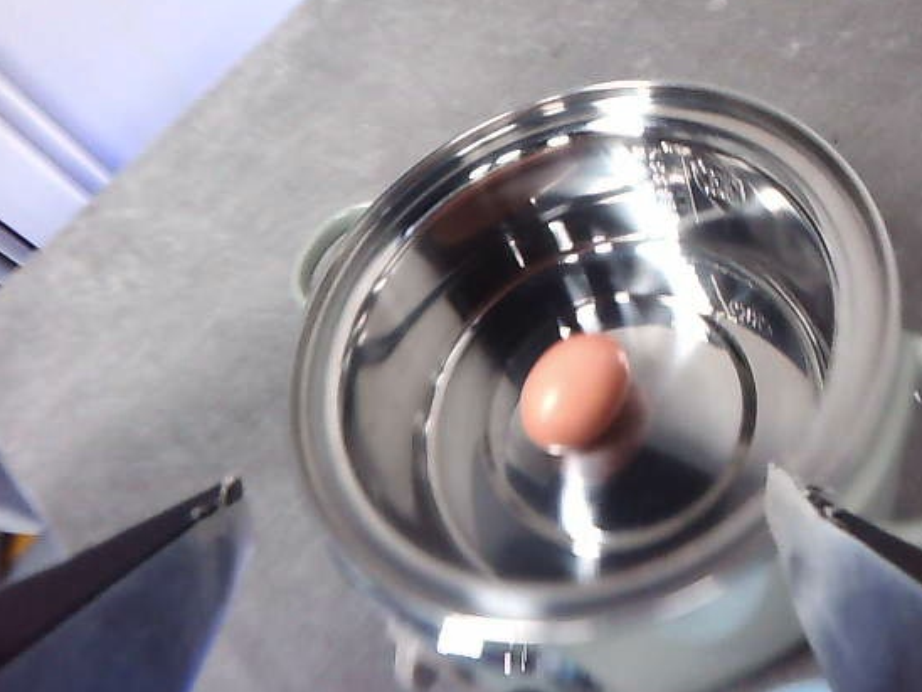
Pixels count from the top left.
finger-to-shiny inner pot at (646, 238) gap	25 centimetres.
side offset from the jaws to the brown egg	3 centimetres right.
the brown egg depth along approach from the jaw tips	18 centimetres.
